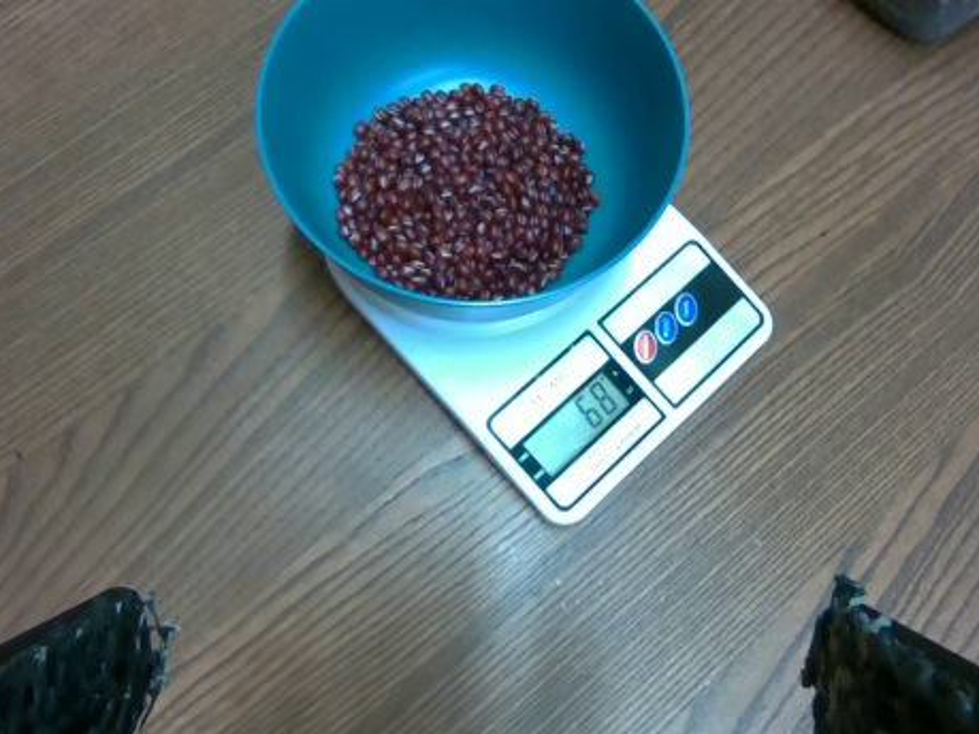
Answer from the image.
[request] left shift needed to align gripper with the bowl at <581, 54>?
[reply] nope
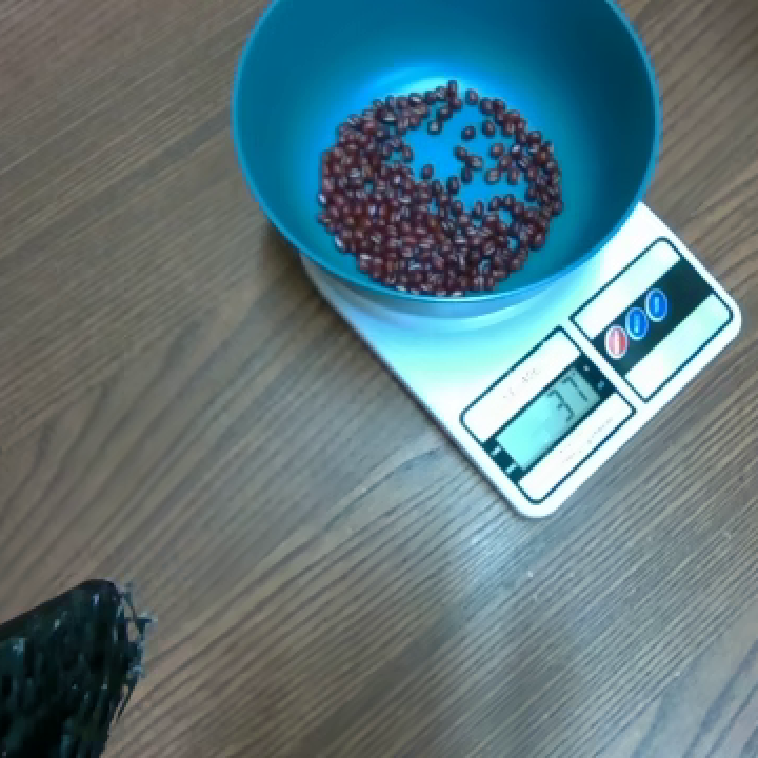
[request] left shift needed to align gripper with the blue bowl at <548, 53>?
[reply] nope
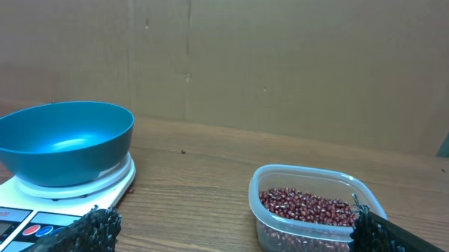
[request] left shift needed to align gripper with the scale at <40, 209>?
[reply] yep
